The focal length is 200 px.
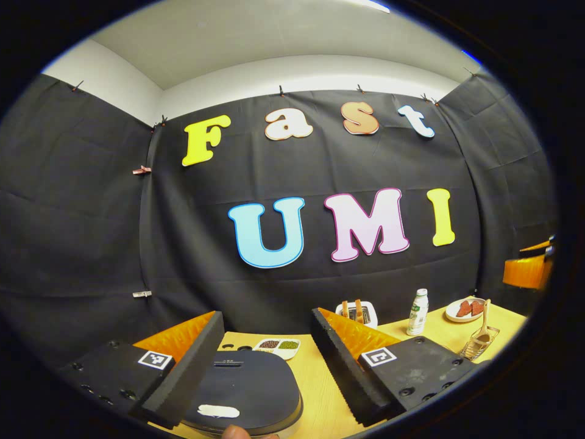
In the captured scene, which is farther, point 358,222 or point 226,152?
point 226,152

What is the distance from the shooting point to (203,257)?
79.8 cm

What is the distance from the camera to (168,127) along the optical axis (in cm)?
93.1

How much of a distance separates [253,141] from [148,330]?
48.45 inches

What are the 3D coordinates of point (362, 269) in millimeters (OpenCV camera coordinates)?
(300, 236, 764)

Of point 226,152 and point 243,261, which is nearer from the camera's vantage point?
point 243,261

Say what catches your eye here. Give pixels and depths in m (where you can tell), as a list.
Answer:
- dark rice cooker (246, 387)
- small divided tray (276, 346): 0.595 m
- wire chopstick holder (478, 347)

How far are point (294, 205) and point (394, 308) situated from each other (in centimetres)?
69.5

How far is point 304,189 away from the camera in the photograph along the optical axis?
2.769ft

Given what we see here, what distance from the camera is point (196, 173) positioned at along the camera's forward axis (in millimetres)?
865

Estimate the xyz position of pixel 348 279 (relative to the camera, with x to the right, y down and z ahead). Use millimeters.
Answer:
(245, 283, 767)

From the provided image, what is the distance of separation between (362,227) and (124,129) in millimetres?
1378

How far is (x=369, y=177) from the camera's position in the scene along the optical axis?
2.667 feet

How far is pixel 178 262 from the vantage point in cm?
79.4

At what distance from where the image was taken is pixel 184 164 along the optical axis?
2.870 ft

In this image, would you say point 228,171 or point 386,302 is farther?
point 228,171

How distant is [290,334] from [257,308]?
209 mm

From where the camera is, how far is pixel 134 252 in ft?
2.322
